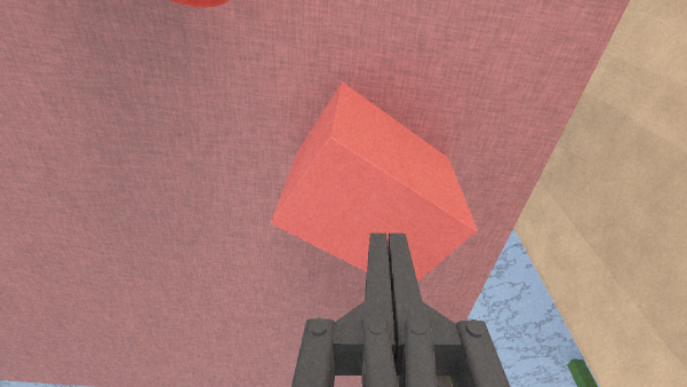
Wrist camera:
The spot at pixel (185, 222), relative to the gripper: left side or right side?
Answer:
The answer is left.
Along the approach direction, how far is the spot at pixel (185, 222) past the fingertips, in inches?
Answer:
About 4.2 inches, forward only.
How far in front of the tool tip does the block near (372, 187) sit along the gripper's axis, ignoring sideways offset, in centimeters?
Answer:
The block near (372, 187) is 3.0 centimeters ahead.
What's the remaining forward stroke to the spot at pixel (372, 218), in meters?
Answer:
Looks like 0.031 meters.
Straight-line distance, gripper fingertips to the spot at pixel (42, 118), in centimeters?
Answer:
I estimate 23.3 centimeters.
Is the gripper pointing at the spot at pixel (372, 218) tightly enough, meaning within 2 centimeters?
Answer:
yep
